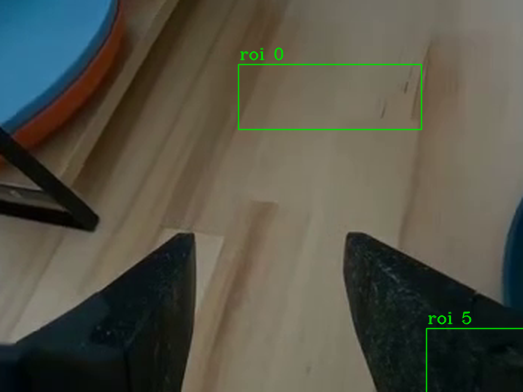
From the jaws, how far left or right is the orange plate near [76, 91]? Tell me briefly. Best guess: 104 mm left.
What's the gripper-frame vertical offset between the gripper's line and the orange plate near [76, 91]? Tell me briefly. About 6 mm up.
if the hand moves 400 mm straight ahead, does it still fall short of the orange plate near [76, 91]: no
